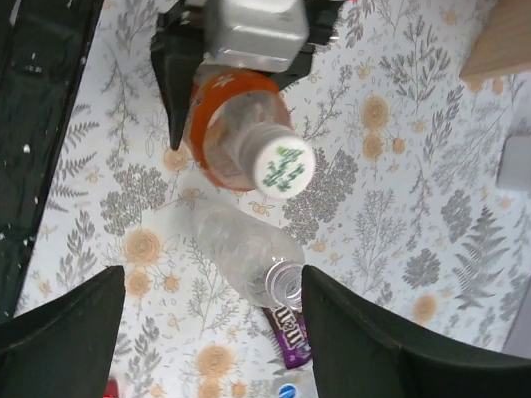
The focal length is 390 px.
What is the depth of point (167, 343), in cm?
46.5
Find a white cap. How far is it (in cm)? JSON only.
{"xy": [276, 158], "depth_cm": 16.8}
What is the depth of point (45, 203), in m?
0.408
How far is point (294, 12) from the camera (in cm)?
17.4
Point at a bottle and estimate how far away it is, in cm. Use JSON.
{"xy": [247, 148], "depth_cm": 17.7}
